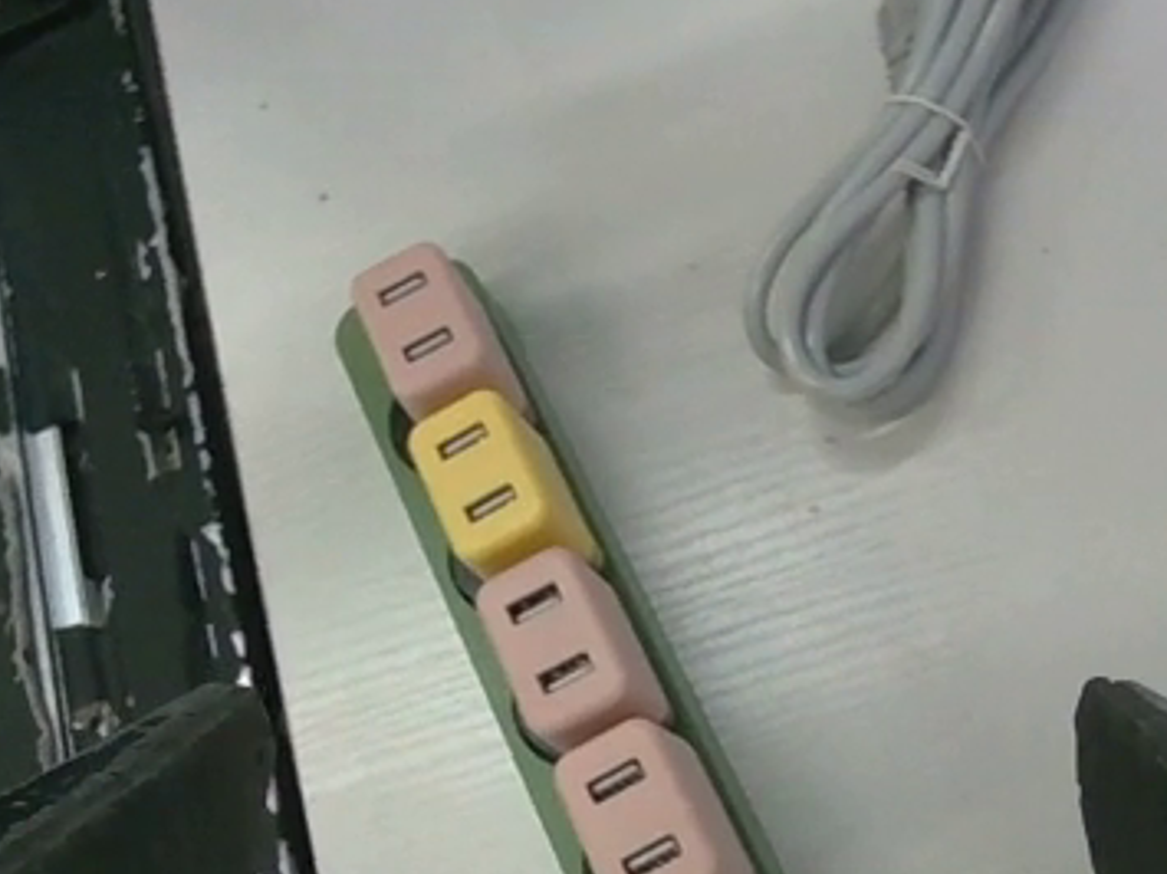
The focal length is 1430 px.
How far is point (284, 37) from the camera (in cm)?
48.3
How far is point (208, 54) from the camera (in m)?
0.488
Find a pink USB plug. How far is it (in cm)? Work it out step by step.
Position in the image: (419, 307)
Endpoints: (382, 371), (489, 320)
Span in the image = sqrt((489 - 382)^2 + (371 - 320)^2) = 119 px
True span: about 2.8 cm
Depth = focal length * true span / span in the image = 1430 * 2.8 / 119 = 33.6 cm
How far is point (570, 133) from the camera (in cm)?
44.5
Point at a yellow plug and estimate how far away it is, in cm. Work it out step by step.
Position in the image: (504, 504)
Endpoints: (442, 521), (558, 467)
Span in the image = sqrt((558 - 442)^2 + (521 - 467)^2) = 128 px
True span: about 3.0 cm
Depth = focal length * true span / span in the image = 1430 * 3.0 / 128 = 33.5 cm
